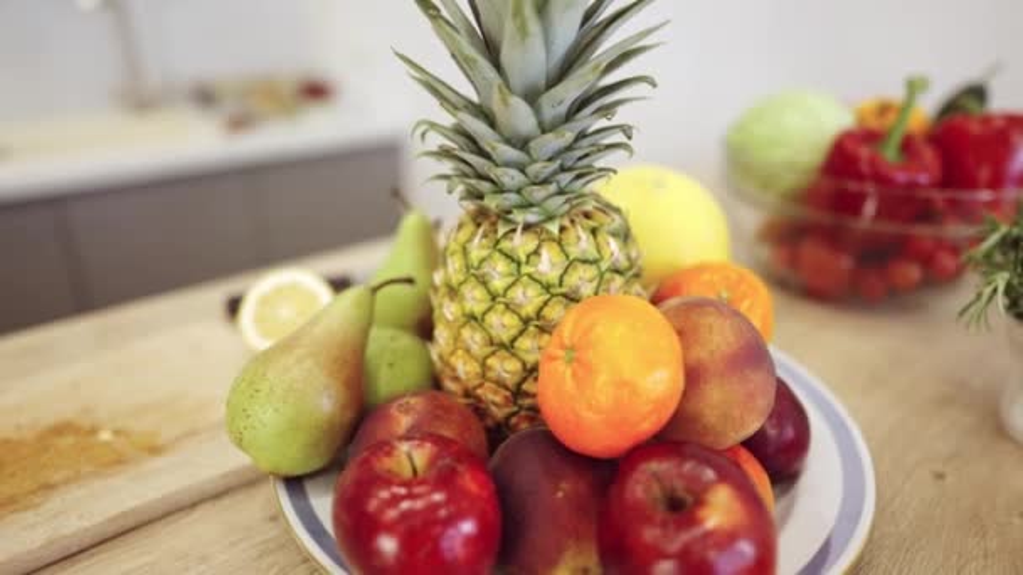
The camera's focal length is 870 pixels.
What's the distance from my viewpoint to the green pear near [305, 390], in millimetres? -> About 443 millimetres
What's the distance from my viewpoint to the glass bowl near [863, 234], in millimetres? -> About 648 millimetres
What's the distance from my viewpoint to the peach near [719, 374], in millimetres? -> About 409 millimetres
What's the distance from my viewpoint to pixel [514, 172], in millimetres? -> About 439 millimetres
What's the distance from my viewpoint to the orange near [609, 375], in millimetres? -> About 388 millimetres
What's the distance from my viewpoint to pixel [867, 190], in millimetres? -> About 632 millimetres
